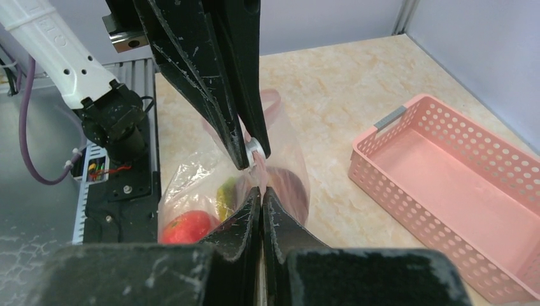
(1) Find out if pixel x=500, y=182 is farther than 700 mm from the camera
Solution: no
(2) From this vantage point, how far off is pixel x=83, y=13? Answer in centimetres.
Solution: 59.0
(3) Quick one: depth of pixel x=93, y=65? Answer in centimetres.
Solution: 37.7
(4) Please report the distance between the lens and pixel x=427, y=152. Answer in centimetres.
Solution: 52.8
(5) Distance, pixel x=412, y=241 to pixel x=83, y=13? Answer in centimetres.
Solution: 78.3
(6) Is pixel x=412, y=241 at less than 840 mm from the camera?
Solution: yes
